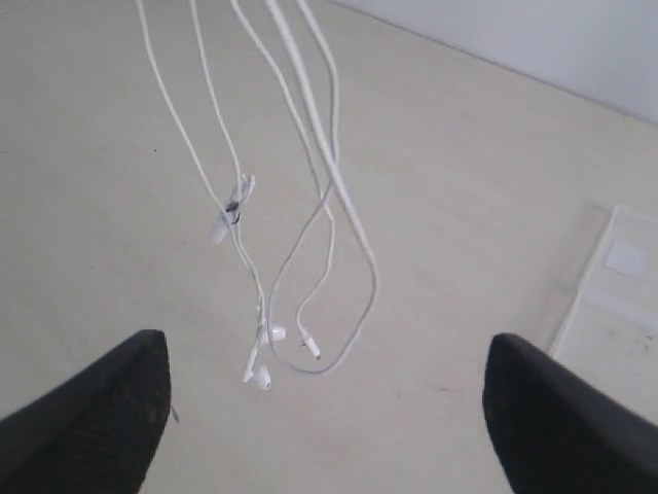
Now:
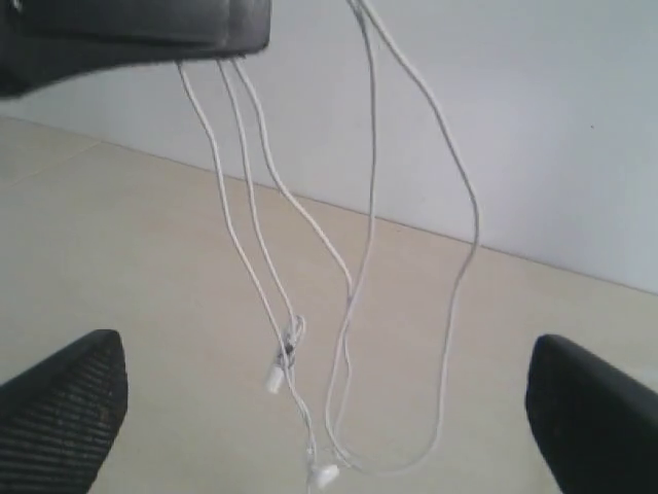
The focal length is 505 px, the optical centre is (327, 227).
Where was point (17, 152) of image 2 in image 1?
out of view
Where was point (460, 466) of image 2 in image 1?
[462, 287]
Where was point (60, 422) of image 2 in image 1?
on the gripper
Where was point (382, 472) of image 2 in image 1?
[390, 283]
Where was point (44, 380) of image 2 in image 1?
on the gripper
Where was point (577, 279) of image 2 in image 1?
[639, 126]
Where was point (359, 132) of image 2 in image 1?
out of view
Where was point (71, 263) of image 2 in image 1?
[127, 67]
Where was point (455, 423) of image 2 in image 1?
[468, 251]
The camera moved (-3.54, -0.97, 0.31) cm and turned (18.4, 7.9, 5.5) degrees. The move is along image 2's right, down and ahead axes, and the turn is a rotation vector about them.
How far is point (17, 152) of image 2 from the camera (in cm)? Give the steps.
Same point in image 1: out of view, so can't triangulate
Depth by eye ≈ 91.8 cm
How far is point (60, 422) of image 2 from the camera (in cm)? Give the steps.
Same point in image 1: it moves with the camera, so can't triangulate
Depth by eye ≈ 9.2 cm
